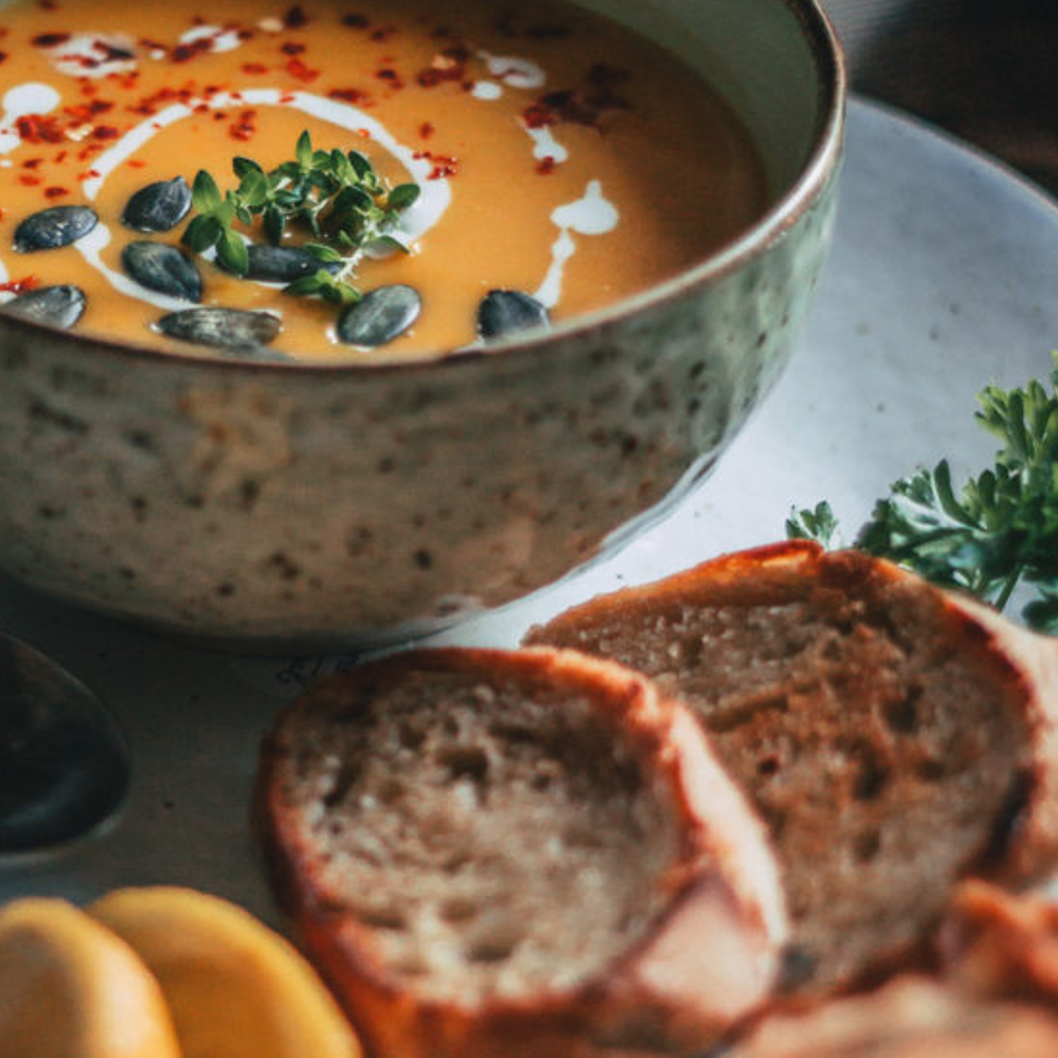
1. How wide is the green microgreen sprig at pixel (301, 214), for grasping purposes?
2.9 cm.
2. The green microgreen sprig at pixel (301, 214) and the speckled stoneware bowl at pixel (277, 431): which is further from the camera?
The green microgreen sprig.
